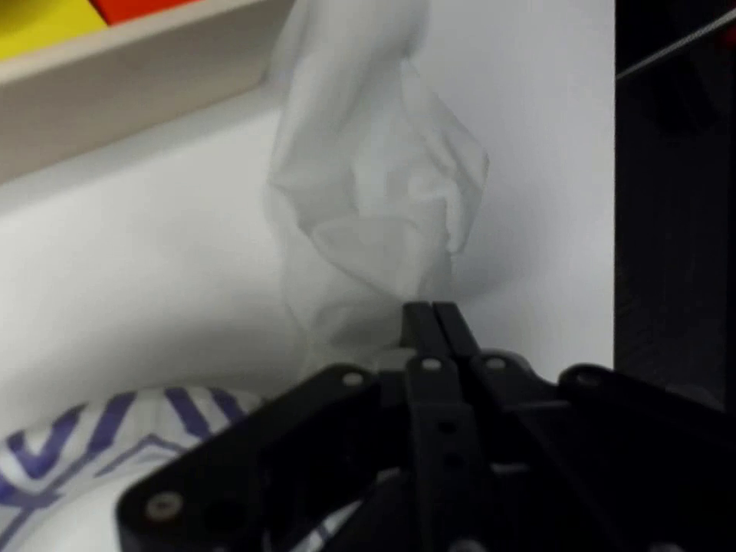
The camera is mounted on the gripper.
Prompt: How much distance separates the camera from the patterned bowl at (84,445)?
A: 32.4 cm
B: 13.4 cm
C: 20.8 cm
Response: B: 13.4 cm

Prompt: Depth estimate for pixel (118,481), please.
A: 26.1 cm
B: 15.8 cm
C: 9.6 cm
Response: B: 15.8 cm

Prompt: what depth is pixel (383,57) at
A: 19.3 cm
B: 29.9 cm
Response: A: 19.3 cm

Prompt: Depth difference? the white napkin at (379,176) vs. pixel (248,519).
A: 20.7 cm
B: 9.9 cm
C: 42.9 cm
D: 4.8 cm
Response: B: 9.9 cm

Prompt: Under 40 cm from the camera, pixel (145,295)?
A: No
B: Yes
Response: B: Yes

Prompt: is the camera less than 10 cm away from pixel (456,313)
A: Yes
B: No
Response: B: No

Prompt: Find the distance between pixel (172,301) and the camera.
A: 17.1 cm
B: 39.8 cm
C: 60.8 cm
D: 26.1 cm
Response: A: 17.1 cm

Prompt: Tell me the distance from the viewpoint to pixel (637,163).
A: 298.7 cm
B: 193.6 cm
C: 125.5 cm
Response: C: 125.5 cm

